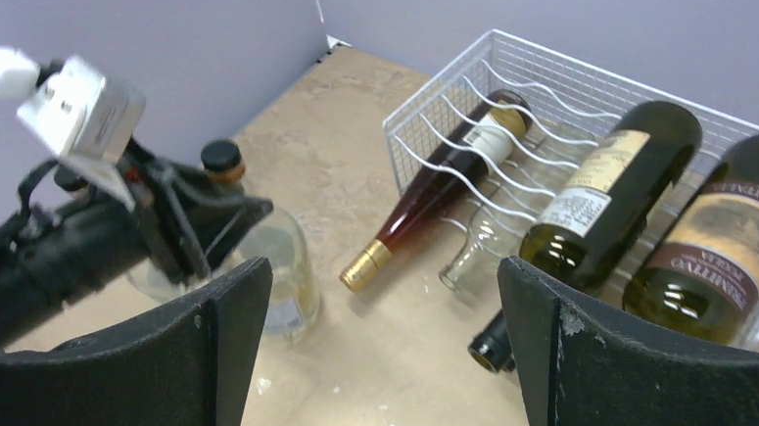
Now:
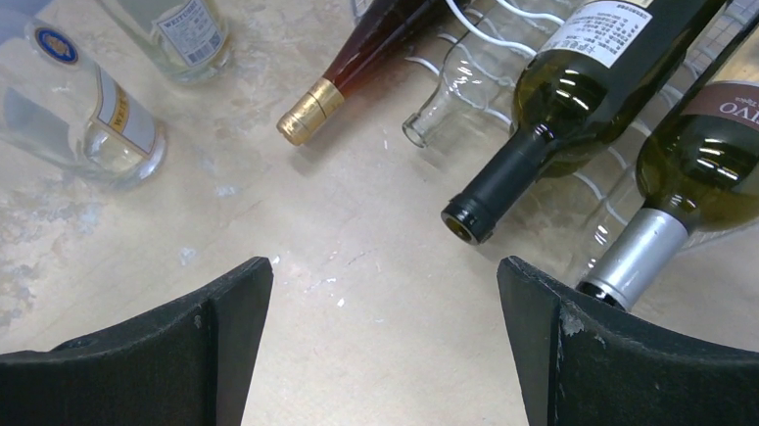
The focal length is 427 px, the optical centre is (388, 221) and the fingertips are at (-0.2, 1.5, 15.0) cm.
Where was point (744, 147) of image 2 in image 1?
[696, 292]
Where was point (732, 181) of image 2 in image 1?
[693, 318]
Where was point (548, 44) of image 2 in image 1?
[540, 218]
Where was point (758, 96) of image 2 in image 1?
[697, 254]
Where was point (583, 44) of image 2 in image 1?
[562, 219]
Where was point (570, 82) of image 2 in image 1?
[558, 246]
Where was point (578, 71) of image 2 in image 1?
[563, 237]
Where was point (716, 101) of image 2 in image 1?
[668, 257]
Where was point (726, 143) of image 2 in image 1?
[683, 289]
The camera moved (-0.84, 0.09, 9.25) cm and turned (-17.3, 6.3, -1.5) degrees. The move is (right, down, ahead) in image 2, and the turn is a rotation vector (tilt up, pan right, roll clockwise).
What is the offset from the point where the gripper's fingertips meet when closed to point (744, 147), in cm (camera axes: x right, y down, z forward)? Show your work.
Same point in image 1: (696, 292)
Lens distortion: small
With the camera's turn undone = (696, 292) rotated by (17.3, -6.3, 1.5) degrees = (628, 168)
Shift in x = 628 - 744 = -116 px
Pixels from centre = 628 - 388 = 240 px
Depth = (focal length * move right - pixels from centre * move ahead) / shift = (427 * (-0.84) - 240 * 9.25) / (-116) = (-358.68 - 2220) / (-116) = -2578.68 / (-116) = 22.2 cm
Right of the camera ≈ 18.8 cm
Down from the camera ≈ -3.9 cm
Offset = (right, down, depth) - fingertips = (18.8, -3.9, 22.2) - (-0.2, 1.5, 15.0) = (19.0, -5.4, 7.2) cm
Between the fingers? no
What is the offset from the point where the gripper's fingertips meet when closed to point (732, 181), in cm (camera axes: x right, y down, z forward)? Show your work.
Same point in image 1: (693, 318)
Lens distortion: small
With the camera's turn undone = (693, 318) rotated by (17.3, -6.3, 1.5) degrees = (620, 192)
Shift in x = 620 - 732 = -112 px
Pixels from centre = 620 - 388 = 232 px
Depth = (focal length * move right - pixels from centre * move ahead) / shift = (427 * (-0.84) - 232 * 9.25) / (-112) = (-358.68 - 2146) / (-112) = -2504.68 / (-112) = 22.4 cm
Right of the camera ≈ 18.3 cm
Down from the camera ≈ -2.1 cm
Offset = (right, down, depth) - fingertips = (18.3, -2.1, 22.4) - (-0.2, 1.5, 15.0) = (18.5, -3.6, 7.4) cm
Between the fingers? no
